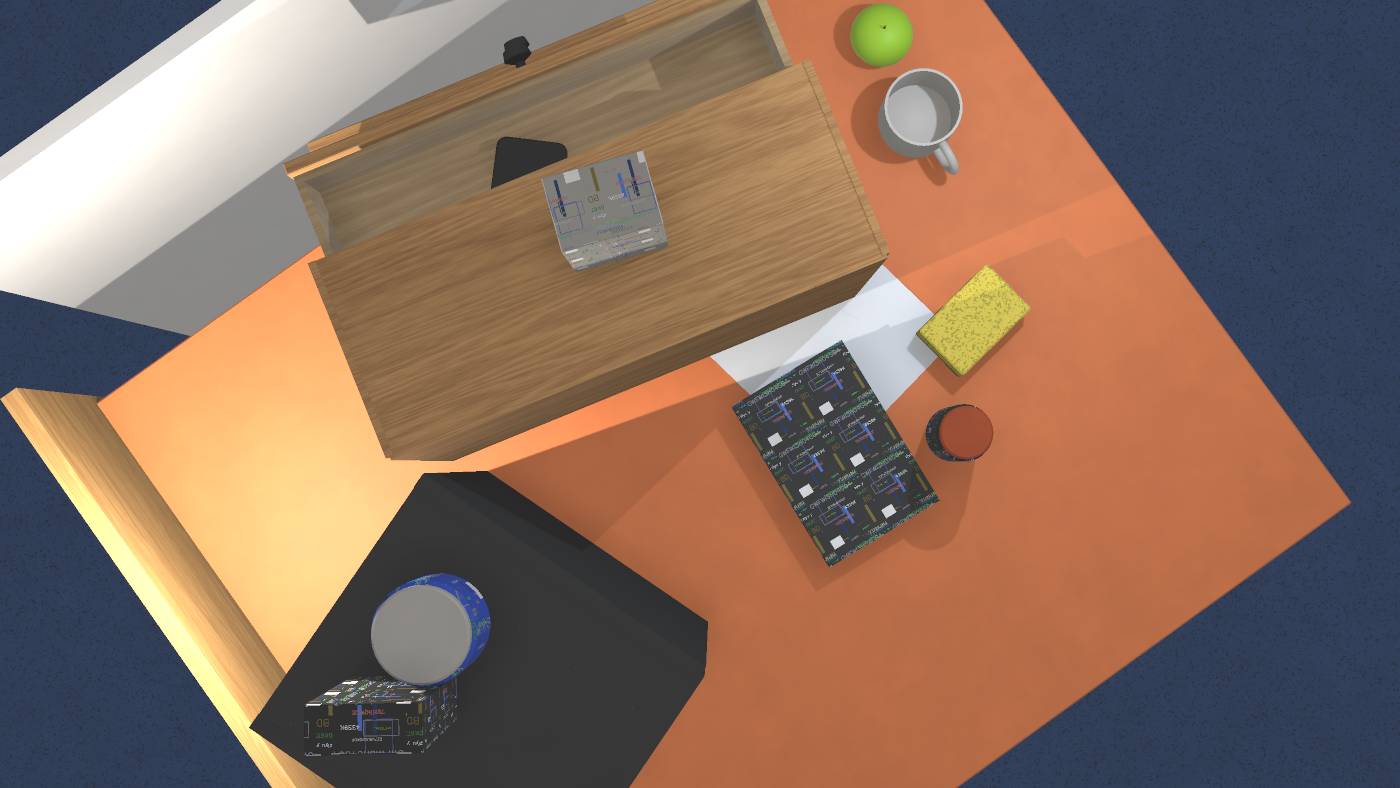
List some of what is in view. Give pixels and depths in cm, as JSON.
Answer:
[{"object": "box", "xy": [605, 211], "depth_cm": 148.8}, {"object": "book", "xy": [835, 453], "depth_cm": 200.0}]

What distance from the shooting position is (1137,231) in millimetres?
2038

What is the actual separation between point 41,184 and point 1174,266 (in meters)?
1.243

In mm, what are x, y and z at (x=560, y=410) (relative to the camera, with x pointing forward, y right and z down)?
(1913, -150, 18)

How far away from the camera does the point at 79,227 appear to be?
2044 mm

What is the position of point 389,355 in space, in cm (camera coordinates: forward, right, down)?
(164.3, -28.6, -3.6)

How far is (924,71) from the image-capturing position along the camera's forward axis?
197.0cm

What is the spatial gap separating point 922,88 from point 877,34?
9.5 cm

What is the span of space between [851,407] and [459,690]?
0.623m

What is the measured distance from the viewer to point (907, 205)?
80.35 inches

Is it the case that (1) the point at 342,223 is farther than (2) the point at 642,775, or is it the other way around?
(2) the point at 642,775

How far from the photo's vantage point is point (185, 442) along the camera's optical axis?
203.8cm

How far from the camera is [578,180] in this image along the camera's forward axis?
148.9 cm

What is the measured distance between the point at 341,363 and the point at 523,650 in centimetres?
58.7

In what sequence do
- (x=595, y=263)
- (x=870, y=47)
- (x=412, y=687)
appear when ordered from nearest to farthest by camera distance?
(x=412, y=687), (x=595, y=263), (x=870, y=47)

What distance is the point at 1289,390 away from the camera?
2.975 m

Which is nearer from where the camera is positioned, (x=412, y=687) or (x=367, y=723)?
(x=367, y=723)

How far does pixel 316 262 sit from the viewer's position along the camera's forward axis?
5.402 feet
